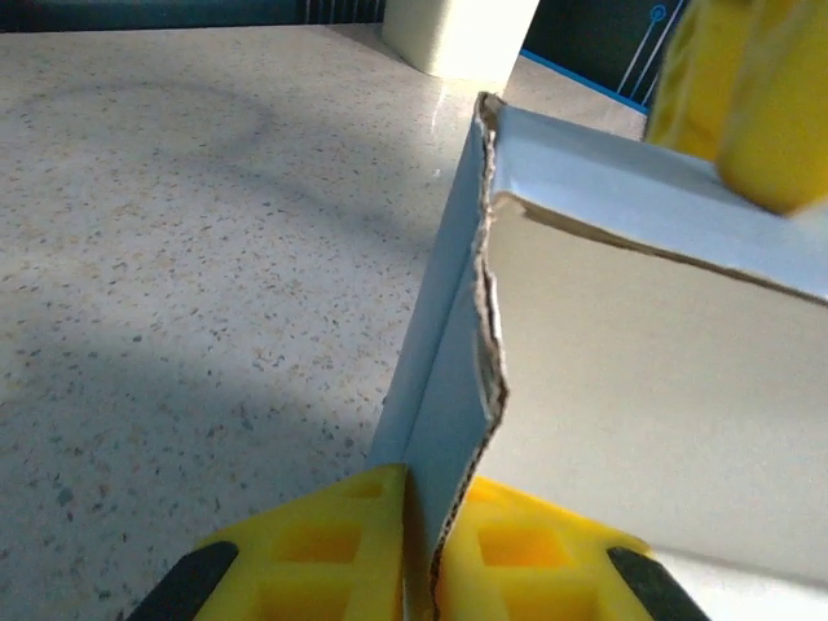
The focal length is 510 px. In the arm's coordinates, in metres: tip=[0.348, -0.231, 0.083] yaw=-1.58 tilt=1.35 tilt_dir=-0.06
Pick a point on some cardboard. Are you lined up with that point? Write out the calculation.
Cardboard: pixel (613, 355)
Spot straight below the gripper: (420, 494)
Error right in the image ≈ 0.025 m
Error up in the image ≈ 0.010 m
Image right, in the arm's axes = (cos(yaw), sin(yaw)) = (cos(-1.58), sin(-1.58)) = (-0.009, -1.000)
Image up, in the arm's axes = (-sin(yaw), cos(yaw)) = (1.000, -0.009)
Move = error right · image right + error up · image up = 0.025 · (-0.009, -1.000) + 0.010 · (1.000, -0.009) = (0.010, -0.025) m
Goal = tip + move = (0.348, -0.231) + (0.010, -0.025) = (0.358, -0.256) m
Distance to move = √(0.010² + (-0.025)²) = 0.027 m
Lined up (within 0.02 m)? 0.027 ≥ 0.02, so no
